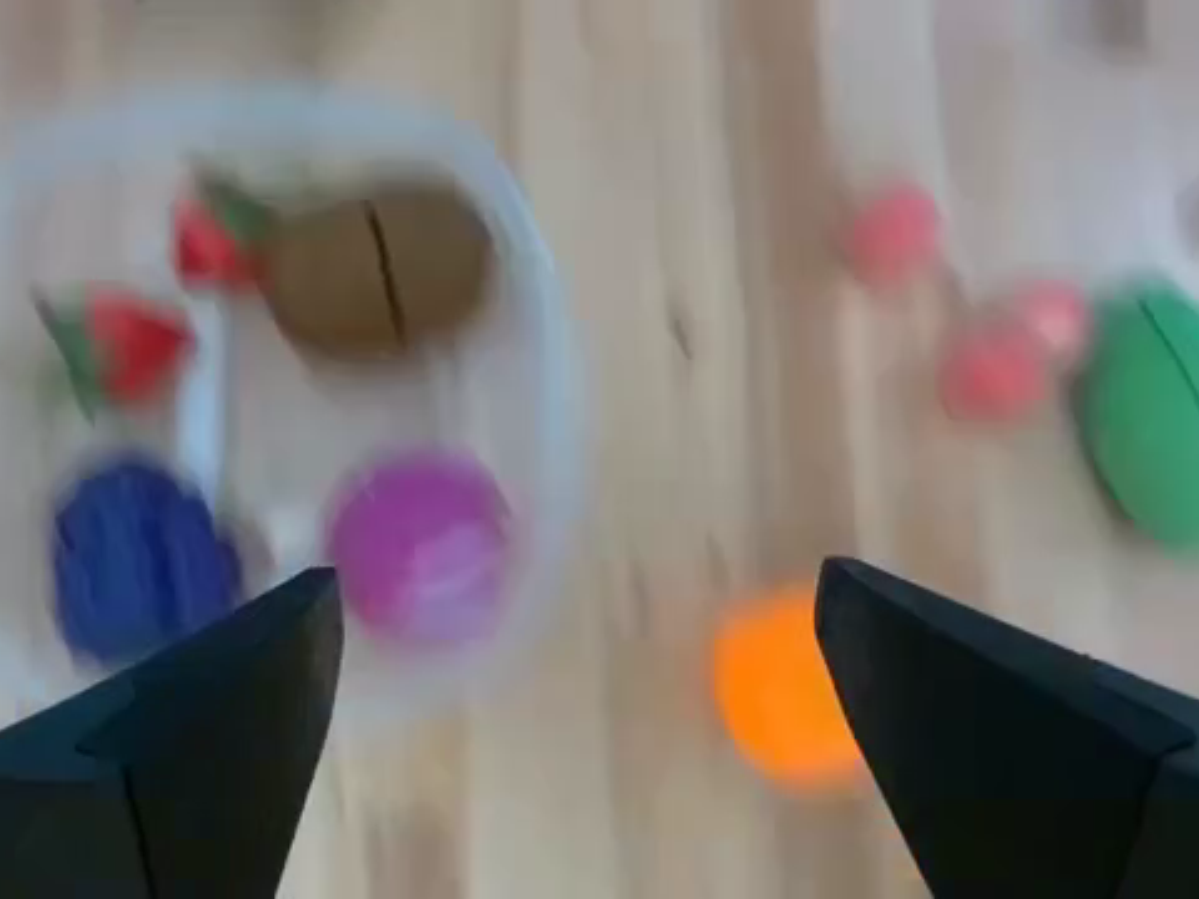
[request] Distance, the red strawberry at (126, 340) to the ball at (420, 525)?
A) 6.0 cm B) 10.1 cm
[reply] B
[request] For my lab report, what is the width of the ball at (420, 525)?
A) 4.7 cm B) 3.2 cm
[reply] A
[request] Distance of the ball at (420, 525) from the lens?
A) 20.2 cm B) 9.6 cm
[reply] A
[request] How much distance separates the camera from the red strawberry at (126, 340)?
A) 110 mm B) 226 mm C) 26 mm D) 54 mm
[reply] B
